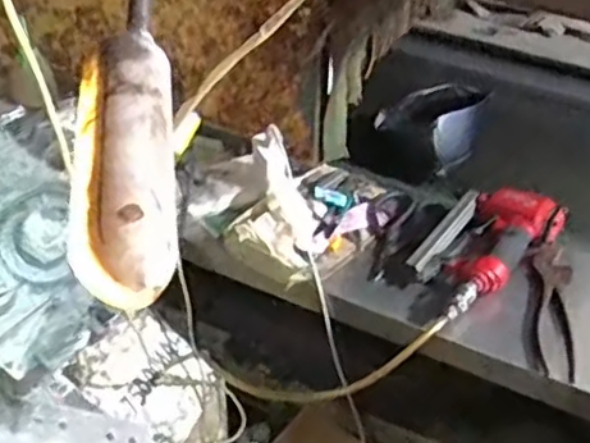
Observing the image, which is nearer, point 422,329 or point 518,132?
point 422,329

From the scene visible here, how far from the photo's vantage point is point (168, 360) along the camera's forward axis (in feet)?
3.31

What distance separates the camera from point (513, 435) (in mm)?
1319

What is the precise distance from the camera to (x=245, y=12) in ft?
3.21

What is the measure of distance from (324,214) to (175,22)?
32.5 centimetres

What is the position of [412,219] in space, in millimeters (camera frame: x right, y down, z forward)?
(159, -3, 1029)

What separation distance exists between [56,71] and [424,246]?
24.63 inches

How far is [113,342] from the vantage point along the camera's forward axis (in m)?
0.96

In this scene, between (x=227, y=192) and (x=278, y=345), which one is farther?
(x=278, y=345)

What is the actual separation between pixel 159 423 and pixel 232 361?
1.738 ft

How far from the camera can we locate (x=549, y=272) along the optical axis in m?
0.95

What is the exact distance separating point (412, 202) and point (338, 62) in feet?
0.72

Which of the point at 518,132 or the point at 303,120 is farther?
the point at 518,132

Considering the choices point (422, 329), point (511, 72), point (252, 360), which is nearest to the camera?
point (422, 329)

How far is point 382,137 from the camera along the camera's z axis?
111.2 centimetres

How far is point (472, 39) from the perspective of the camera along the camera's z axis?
4.226 ft

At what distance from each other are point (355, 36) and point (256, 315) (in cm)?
65.2

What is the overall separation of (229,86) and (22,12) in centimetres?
36.5

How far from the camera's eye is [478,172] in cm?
135.9

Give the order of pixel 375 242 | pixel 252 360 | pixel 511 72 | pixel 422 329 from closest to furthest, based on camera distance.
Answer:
pixel 422 329
pixel 375 242
pixel 511 72
pixel 252 360

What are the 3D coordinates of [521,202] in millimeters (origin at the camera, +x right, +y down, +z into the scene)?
(299, -24, 1004)

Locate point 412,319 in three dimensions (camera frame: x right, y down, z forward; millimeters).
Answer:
(140, 116, 905)

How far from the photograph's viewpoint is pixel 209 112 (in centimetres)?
109.4
